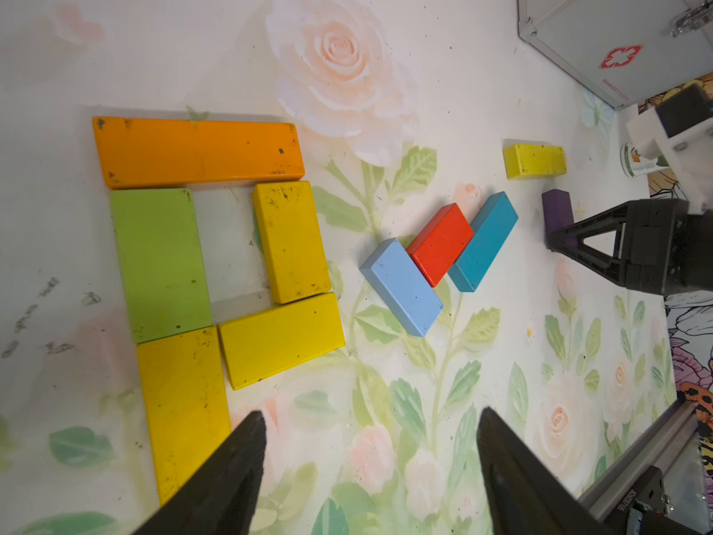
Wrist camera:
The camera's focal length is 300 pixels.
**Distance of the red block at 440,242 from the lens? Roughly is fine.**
Estimated at 21 centimetres.

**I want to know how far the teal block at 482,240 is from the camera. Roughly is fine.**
Its depth is about 24 centimetres.

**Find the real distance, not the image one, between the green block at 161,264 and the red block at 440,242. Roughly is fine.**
My estimate is 17 centimetres.

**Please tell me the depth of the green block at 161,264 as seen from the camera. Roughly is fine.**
Roughly 14 centimetres.

